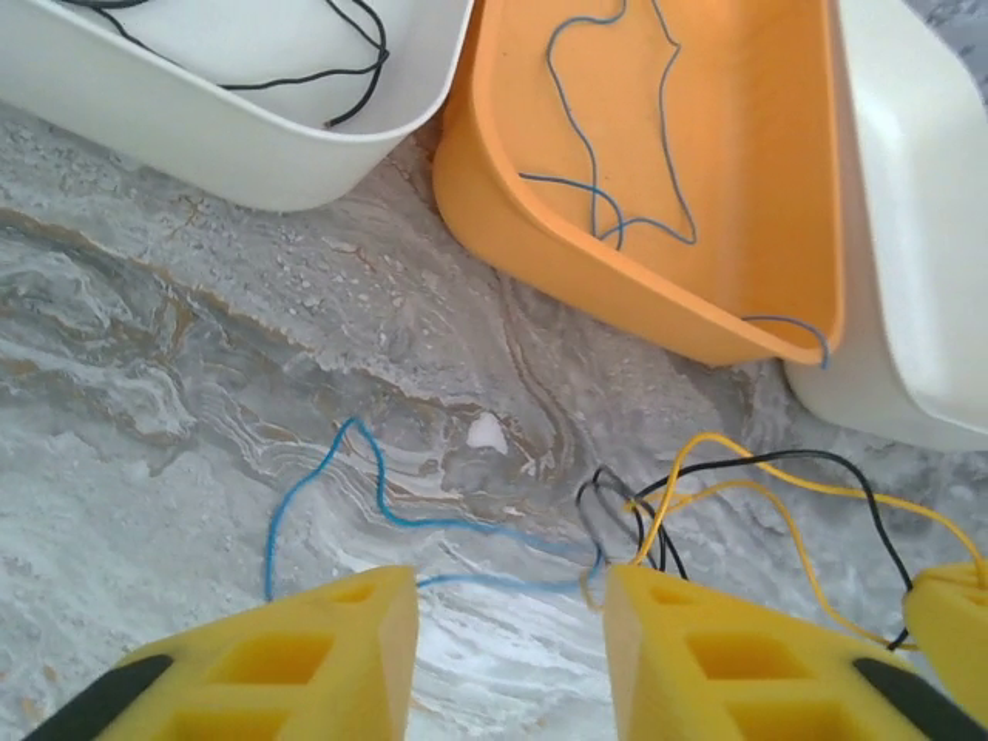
Does the TCP fall short of the white tray @ [70, 70] after 20cm along its heading? True or false?
false
How far off is the shallow orange plastic tray @ [763, 145] from the hand's fingertips in cm?
41.4cm
how far left right up down to get on the white tray @ [70, 70]
Give it in cm.
left 12.3cm, up 7.5cm
